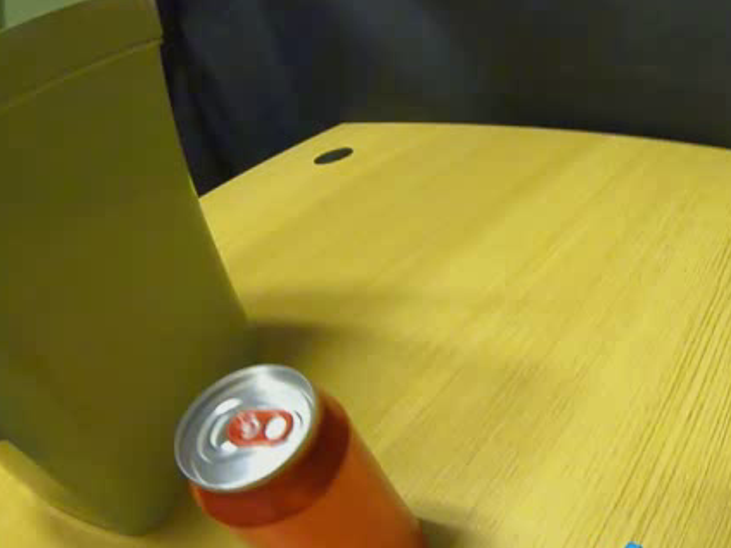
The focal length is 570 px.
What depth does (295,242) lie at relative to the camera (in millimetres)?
580

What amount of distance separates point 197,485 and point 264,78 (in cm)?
100.2

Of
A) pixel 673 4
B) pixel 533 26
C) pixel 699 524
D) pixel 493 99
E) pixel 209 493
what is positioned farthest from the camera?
pixel 493 99

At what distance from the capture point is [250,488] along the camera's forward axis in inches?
5.76

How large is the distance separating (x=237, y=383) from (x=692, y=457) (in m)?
0.205

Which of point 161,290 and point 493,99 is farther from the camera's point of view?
point 493,99

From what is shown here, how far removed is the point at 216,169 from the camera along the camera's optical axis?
43.59 inches

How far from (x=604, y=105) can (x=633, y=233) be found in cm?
31.5

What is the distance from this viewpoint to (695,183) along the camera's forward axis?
18.83 inches

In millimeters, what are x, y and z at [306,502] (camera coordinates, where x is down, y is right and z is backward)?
(71, -21, -152)

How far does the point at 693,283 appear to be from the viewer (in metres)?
0.336

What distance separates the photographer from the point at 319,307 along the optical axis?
17.60 inches

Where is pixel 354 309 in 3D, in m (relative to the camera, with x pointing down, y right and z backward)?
(0.029, -0.008, -0.429)

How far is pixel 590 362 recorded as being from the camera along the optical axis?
299 mm

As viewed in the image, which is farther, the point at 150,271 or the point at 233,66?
the point at 233,66

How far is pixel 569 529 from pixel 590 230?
0.303m

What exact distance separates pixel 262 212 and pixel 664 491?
588 mm

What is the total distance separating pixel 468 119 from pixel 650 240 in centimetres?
48.0

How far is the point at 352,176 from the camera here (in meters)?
0.721

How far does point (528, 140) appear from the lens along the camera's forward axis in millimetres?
693

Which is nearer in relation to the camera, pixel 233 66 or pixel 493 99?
pixel 493 99

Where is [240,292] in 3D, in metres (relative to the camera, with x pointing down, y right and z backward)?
(0.013, -0.115, -0.510)

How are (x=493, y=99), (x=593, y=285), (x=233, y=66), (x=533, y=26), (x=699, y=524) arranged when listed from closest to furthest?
(x=699, y=524) < (x=593, y=285) < (x=533, y=26) < (x=493, y=99) < (x=233, y=66)
